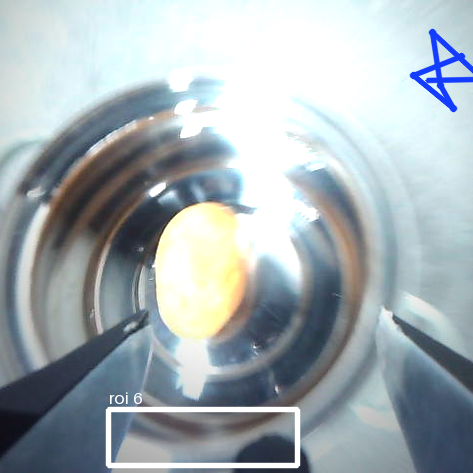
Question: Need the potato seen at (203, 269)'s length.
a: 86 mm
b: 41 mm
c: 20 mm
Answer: a: 86 mm

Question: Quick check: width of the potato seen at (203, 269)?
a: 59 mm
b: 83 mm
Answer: a: 59 mm

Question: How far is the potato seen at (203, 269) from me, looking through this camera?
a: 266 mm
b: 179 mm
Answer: a: 266 mm

